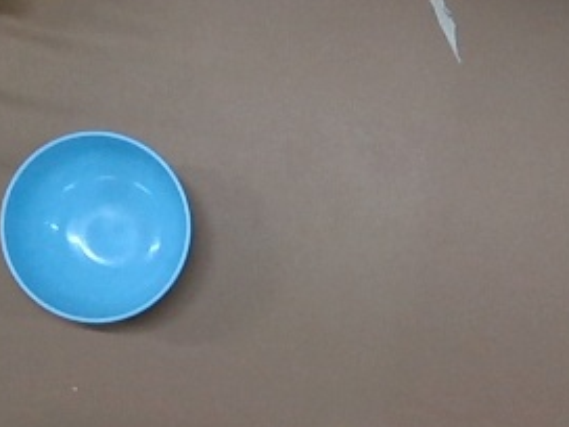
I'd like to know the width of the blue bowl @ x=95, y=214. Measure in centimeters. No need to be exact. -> Approximately 13 cm.
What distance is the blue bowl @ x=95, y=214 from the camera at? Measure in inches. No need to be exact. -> Approximately 24 in.
